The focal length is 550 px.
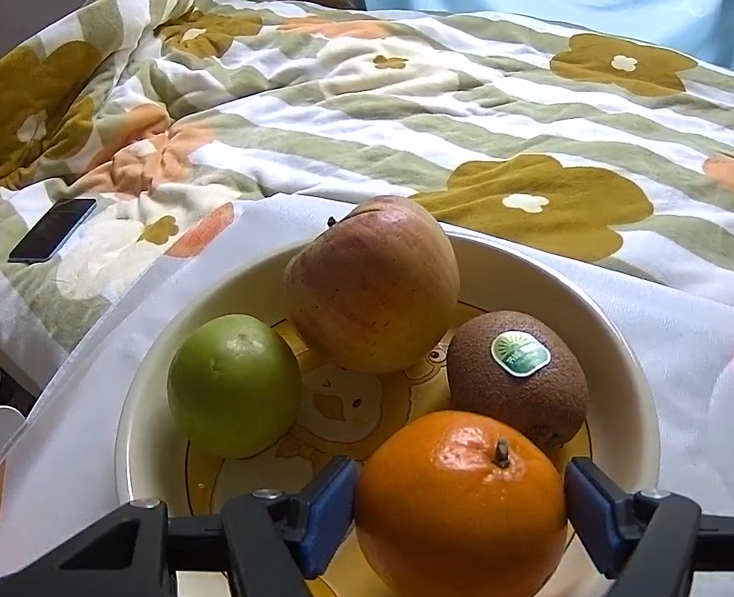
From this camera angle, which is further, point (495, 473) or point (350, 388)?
point (350, 388)

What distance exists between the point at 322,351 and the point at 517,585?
119 mm

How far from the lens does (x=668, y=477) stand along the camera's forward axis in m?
0.192

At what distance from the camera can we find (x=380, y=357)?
0.663ft

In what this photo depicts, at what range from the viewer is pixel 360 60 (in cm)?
94.6

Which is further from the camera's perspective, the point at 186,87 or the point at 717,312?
the point at 186,87

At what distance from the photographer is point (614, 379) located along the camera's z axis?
0.195 m

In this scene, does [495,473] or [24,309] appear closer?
[495,473]

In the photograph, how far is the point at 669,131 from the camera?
2.445 ft

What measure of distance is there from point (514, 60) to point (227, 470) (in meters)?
0.966

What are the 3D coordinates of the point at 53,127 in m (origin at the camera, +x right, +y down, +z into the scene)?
(-0.526, -0.282, 0.790)

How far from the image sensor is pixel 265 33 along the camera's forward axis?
1047mm

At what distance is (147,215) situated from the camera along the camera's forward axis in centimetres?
70.6

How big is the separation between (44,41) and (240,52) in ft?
1.302

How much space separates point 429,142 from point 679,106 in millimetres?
450

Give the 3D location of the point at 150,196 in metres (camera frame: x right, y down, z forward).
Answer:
(-0.308, -0.144, 0.741)

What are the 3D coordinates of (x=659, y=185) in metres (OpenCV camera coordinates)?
(0.366, -0.150, 0.636)

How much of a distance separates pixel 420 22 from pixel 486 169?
1.784ft

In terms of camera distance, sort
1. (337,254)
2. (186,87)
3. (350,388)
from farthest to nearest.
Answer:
(186,87) > (350,388) > (337,254)

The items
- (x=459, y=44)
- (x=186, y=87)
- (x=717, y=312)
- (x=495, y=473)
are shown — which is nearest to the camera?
(x=495, y=473)

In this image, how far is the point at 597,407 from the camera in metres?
0.196

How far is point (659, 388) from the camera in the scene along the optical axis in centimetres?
22.3

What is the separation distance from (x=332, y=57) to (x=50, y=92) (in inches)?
19.76
